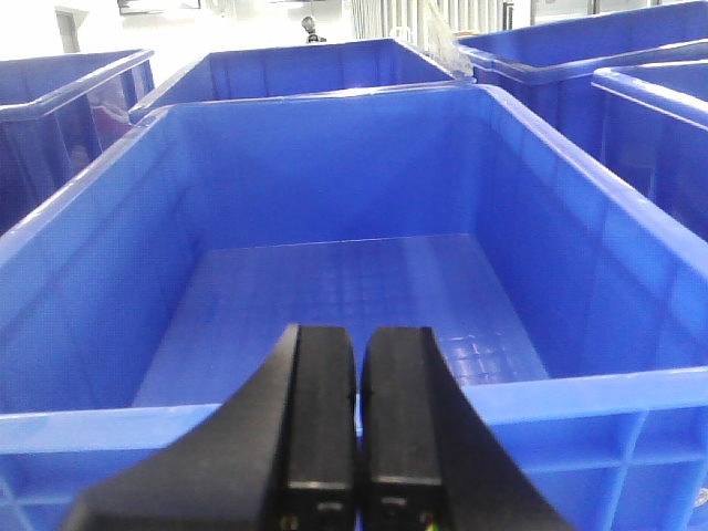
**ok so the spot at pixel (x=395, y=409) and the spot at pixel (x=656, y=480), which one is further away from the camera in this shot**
The spot at pixel (x=656, y=480)

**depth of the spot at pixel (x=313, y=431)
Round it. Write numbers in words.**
Three inches

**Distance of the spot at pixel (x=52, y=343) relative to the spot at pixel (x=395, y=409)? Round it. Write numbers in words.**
Ten inches

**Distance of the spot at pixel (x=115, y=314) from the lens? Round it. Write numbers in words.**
Fifteen inches

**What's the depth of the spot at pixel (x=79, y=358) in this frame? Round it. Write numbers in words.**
Twelve inches

